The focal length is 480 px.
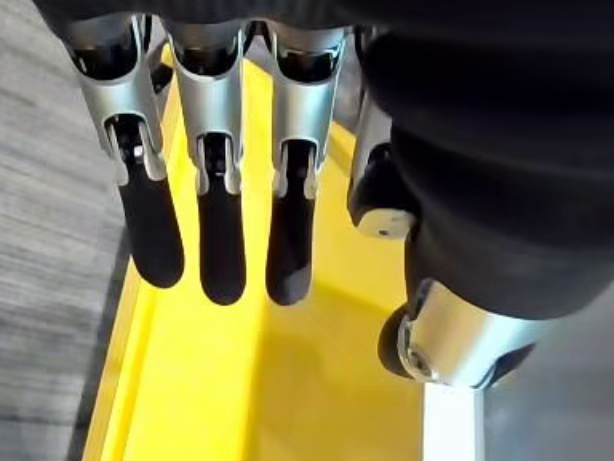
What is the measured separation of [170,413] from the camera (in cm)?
42.6

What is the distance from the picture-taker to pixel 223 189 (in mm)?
148

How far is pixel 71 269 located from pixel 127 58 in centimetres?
55.0

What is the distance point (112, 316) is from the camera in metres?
0.611

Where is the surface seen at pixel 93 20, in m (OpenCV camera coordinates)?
(-0.040, -0.039, 0.092)

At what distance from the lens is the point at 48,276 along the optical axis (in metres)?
0.574

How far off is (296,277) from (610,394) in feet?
2.940

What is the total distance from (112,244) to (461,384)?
0.596m

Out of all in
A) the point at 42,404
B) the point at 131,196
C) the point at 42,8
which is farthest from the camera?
the point at 42,404

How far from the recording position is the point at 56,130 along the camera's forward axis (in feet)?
2.007

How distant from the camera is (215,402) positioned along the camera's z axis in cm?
45.5

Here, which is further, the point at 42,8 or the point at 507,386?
the point at 507,386

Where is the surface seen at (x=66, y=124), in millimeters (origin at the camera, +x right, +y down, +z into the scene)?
(-305, -133, 621)

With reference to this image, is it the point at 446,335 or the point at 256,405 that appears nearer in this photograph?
the point at 446,335

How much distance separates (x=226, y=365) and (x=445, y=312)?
41.5 centimetres

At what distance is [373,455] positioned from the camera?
566 mm

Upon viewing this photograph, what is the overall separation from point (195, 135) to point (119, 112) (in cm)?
2.5

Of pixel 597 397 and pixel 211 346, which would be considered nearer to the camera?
pixel 211 346

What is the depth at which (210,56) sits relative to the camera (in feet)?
0.370

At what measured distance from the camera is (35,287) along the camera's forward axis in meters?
0.564

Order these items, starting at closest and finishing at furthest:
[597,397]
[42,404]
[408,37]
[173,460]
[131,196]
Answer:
[408,37] < [131,196] < [173,460] < [42,404] < [597,397]

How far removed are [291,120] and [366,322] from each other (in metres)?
0.500

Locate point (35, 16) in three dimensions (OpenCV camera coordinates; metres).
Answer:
(-0.343, -0.269, 0.625)
